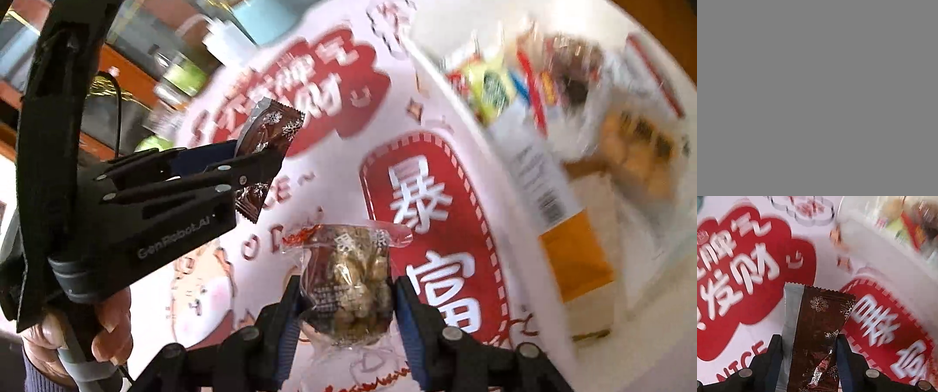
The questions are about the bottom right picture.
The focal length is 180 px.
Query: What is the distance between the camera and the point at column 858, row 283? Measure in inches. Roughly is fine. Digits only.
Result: 10
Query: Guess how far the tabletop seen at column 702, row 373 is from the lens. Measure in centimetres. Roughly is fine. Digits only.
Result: 20
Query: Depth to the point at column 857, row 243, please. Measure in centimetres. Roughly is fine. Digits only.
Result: 24
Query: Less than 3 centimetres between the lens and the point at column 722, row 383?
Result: Nope.
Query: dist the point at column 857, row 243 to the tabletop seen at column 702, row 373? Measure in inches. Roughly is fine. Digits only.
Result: 12
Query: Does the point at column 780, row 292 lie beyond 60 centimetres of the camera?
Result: Nope.
